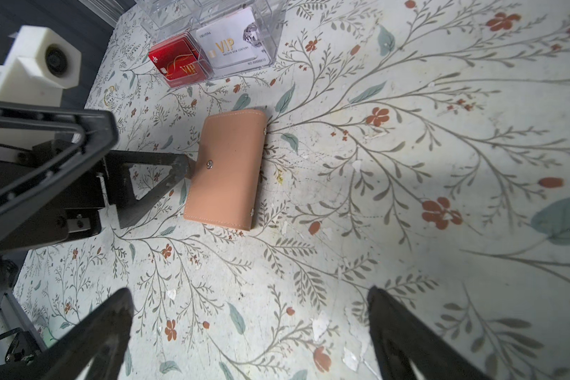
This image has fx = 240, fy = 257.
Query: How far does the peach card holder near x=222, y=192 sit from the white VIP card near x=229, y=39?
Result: 6.6 in
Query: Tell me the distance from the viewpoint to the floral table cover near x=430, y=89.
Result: 6.7 in
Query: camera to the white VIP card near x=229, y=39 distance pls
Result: 10.8 in
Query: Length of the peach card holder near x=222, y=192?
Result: 4.1 in
